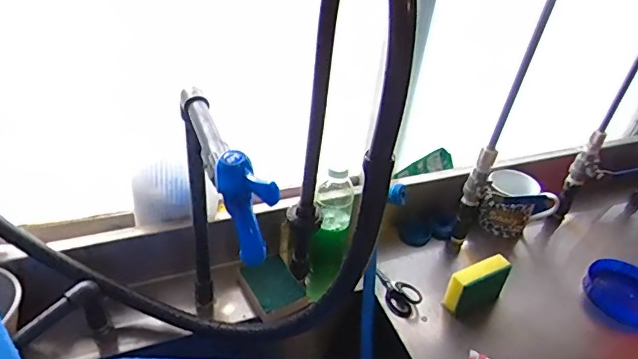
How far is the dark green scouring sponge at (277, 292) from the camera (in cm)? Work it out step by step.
Endpoints: (267, 257), (295, 312)
Real span ≈ 9.6 cm
Span in the image = √((295 - 267)² + (312 - 257)²) = 62 px
Focal length ≈ 480 px
Depth = focal length · real span / span in the image = 480 · 9.6 / 62 = 74.3 cm
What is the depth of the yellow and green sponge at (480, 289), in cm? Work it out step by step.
Endpoints: (442, 302), (510, 270)
Real span ≈ 11.9 cm
Span in the image = √((510 - 442)² + (302 - 270)²) = 75 px
Depth = focal length · real span / span in the image = 480 · 11.9 / 75 = 76.2 cm
